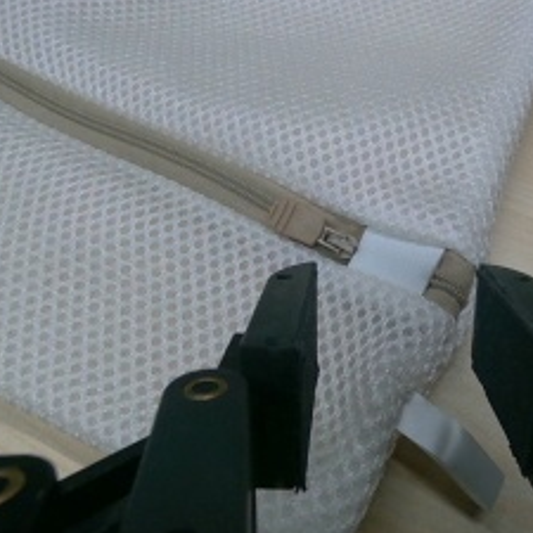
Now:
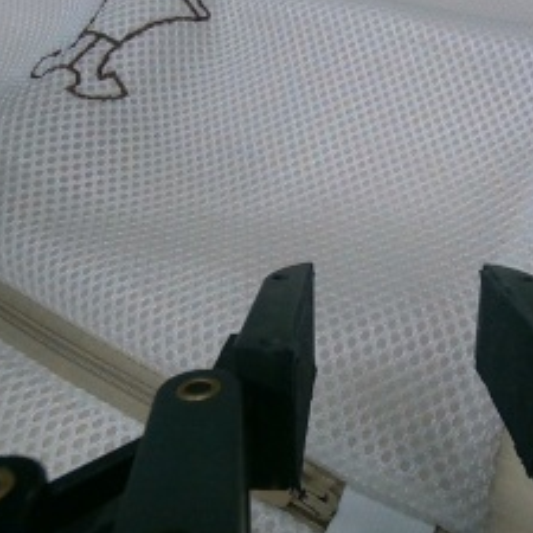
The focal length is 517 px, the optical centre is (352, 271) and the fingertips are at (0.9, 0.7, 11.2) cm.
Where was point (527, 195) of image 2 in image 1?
[517, 34]
